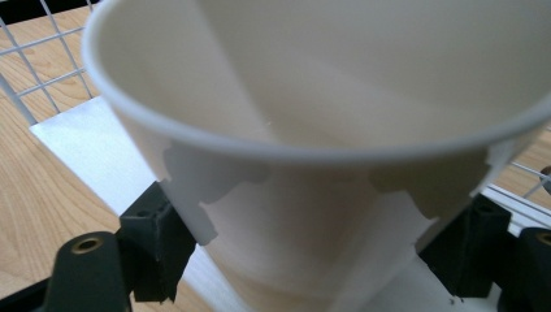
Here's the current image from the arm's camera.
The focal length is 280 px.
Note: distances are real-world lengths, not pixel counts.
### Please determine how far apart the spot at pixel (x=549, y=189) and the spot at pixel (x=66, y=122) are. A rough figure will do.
Just about 332 millimeters.

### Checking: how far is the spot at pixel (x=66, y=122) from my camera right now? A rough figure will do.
The camera is 192 millimeters from the spot at pixel (x=66, y=122).

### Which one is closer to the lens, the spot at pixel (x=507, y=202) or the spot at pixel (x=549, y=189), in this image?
The spot at pixel (x=507, y=202), it seems.

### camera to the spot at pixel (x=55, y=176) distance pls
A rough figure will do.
Maybe 180 millimeters.

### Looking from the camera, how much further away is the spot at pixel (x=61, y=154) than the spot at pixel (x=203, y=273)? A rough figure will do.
It's 46 millimeters deeper.

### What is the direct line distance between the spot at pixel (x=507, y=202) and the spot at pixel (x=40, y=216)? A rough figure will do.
269 millimeters

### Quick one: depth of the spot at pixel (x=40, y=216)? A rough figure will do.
Looks like 160 millimeters.

